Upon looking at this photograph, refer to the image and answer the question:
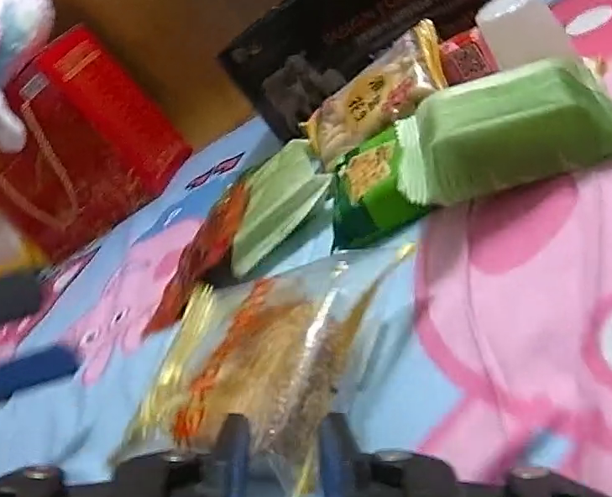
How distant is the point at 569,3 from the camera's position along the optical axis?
0.950 ft

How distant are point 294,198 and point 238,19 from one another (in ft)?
1.20

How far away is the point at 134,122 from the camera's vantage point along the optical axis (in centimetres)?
61.7

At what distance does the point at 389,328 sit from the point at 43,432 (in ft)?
0.72

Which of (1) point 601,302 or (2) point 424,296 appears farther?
(2) point 424,296

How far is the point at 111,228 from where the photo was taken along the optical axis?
0.64 m

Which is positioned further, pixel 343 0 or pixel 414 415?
pixel 343 0

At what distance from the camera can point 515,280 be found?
16.1cm

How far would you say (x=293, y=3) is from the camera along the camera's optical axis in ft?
1.22

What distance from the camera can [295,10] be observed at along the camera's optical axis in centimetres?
37.3

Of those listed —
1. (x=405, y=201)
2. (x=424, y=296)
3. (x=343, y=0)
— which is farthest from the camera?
(x=343, y=0)

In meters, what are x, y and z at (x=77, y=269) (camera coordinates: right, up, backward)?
(-0.224, -0.019, -0.586)

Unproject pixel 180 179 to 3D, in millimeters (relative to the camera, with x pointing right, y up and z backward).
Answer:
(-120, 67, -591)

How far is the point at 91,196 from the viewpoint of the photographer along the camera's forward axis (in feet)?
2.08

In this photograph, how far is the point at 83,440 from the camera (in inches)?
10.51

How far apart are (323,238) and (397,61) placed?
96mm

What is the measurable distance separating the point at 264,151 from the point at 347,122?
16.9 centimetres
